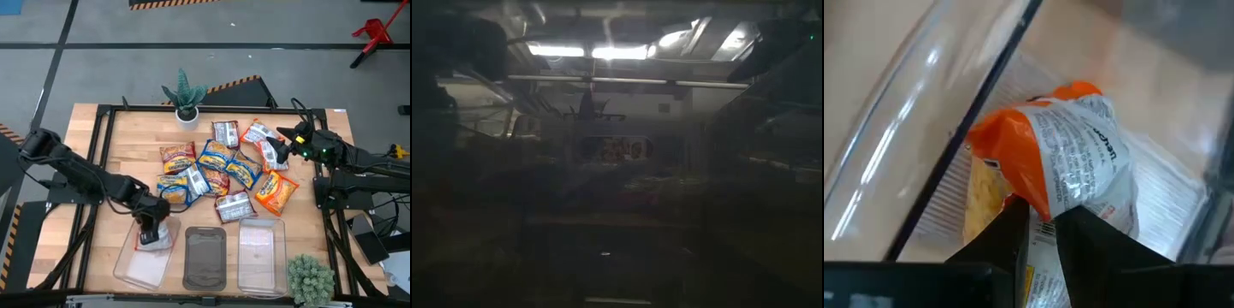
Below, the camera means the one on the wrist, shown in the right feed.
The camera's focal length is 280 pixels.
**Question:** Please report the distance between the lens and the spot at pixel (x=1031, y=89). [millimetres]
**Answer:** about 161 millimetres

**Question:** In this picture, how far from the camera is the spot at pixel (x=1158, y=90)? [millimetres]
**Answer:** about 205 millimetres

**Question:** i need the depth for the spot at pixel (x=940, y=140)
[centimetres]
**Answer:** about 14.3 centimetres

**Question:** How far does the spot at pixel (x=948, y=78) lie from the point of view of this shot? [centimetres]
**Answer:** about 13.9 centimetres

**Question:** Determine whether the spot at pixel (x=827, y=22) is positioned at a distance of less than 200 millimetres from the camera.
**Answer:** yes

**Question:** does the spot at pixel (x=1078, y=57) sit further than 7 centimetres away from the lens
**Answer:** yes

